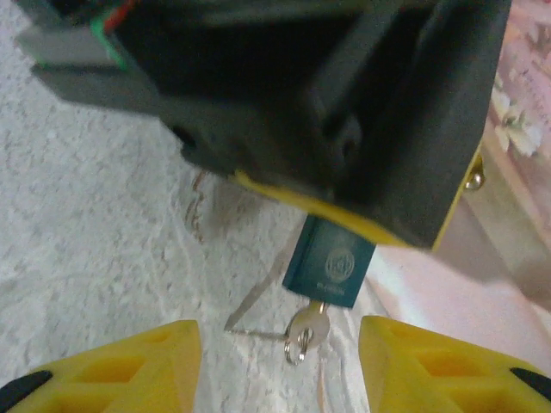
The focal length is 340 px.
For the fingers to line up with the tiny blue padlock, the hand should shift 16 millimetres to the right.
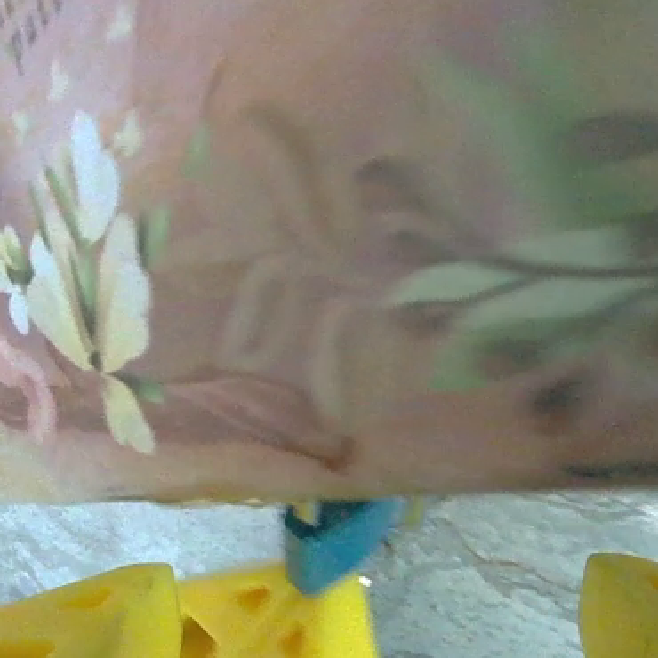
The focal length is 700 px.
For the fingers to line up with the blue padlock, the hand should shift 9 millimetres to the left.
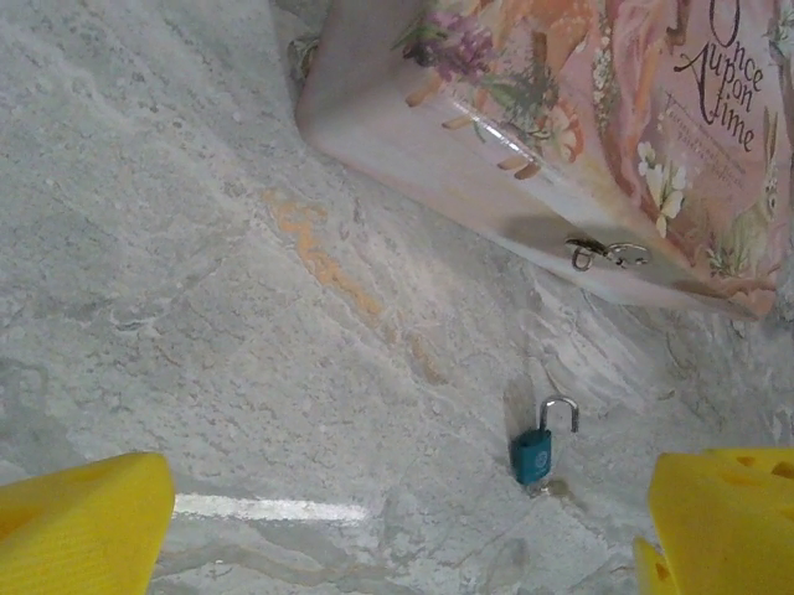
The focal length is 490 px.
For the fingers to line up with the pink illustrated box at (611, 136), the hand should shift 67 millimetres to the right.
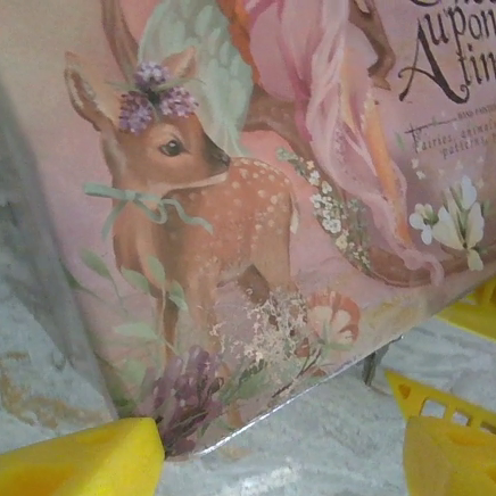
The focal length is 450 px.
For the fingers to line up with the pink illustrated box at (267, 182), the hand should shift 3 millimetres to the left.
